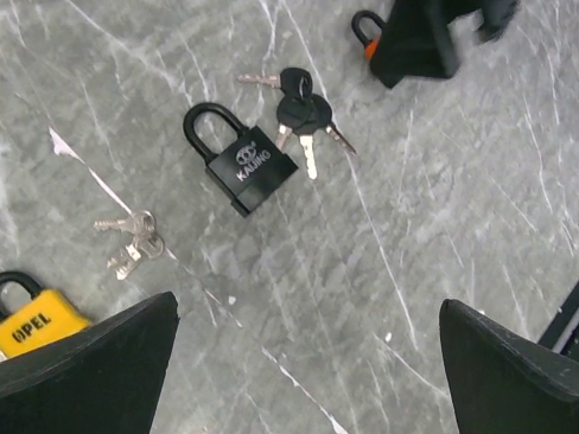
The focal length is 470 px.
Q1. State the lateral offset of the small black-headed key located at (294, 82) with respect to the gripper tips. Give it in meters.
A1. Looks like 0.023 m left.

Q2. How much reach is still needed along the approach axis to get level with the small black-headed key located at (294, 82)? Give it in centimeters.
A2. Approx. 27.1 cm.

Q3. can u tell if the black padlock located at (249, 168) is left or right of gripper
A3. It's left for the black padlock located at (249, 168).

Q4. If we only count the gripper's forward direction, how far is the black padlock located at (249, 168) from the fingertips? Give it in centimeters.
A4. 18.6 cm along the approach axis.

